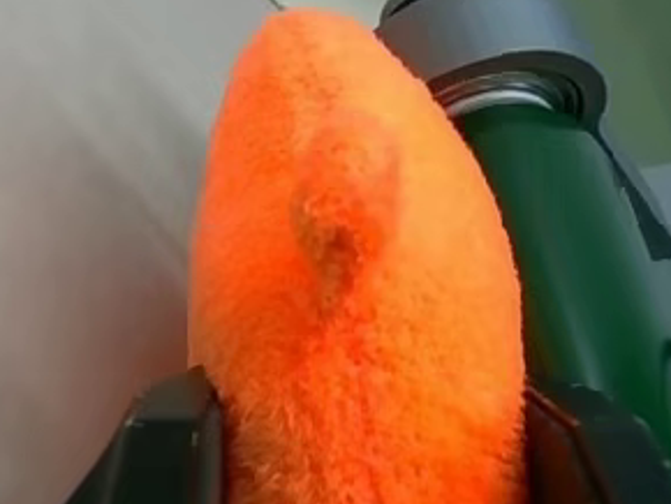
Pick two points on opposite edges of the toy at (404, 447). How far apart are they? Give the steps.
Physical size ≈ 2.7 cm
Endpoints: (226, 456), (524, 441)
Size in pixels = √((524 - 226)² + (456 - 441)²) = 298 px
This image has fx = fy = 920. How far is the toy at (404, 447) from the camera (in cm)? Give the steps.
Distance = focal length · physical size / size in pixels = 920 · 2.7 / 298 = 8.3 cm
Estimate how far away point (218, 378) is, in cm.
9.1
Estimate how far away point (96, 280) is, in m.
0.132
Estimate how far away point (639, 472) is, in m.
0.074
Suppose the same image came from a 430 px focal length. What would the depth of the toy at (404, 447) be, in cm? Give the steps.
Distance = focal length · physical size / size in pixels = 430 · 2.7 / 298 = 3.9 cm
